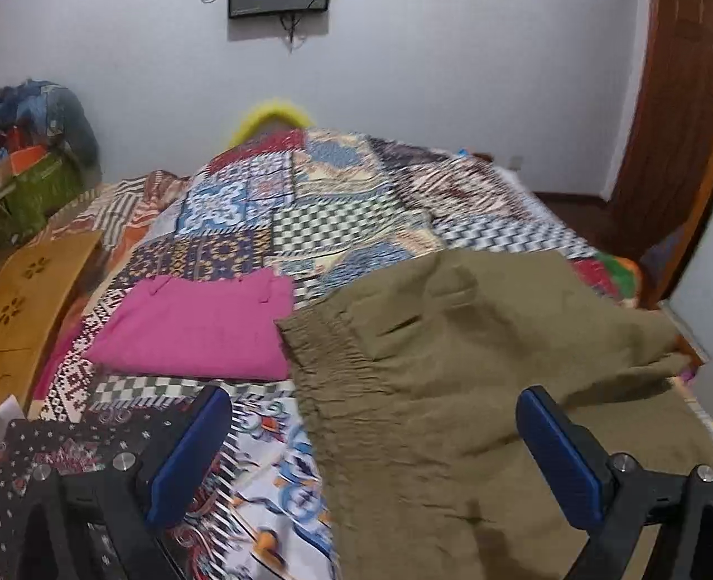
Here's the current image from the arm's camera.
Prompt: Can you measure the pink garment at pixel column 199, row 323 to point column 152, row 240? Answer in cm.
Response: 30.3 centimeters

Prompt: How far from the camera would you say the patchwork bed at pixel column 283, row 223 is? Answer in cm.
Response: 54.0 centimeters

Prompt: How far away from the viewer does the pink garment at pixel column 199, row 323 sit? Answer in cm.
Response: 35.1 centimeters

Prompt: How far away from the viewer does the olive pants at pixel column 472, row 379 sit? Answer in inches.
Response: 9.8 inches

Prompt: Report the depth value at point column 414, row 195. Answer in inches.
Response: 20.9 inches

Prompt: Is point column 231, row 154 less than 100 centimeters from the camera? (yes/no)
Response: yes

